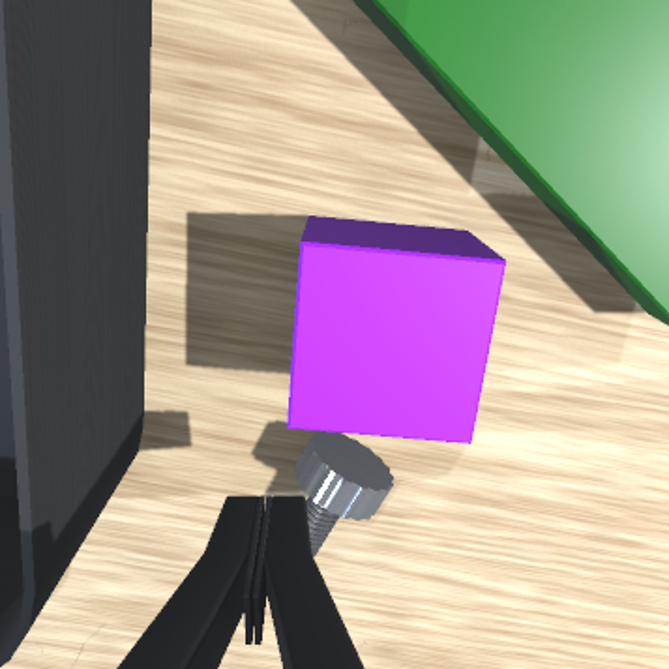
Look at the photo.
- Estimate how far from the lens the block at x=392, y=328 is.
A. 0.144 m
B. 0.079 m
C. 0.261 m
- A.
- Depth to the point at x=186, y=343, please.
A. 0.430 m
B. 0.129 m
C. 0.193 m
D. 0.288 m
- C.
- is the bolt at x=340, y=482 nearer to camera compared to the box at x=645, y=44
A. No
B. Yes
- A.
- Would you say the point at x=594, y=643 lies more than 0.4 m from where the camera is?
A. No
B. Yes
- A.
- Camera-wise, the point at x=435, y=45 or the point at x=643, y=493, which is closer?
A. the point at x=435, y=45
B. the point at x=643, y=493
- A.
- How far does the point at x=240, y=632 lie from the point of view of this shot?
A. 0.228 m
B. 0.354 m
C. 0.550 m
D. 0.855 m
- A.
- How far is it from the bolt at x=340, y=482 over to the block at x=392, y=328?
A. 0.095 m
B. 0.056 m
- B.
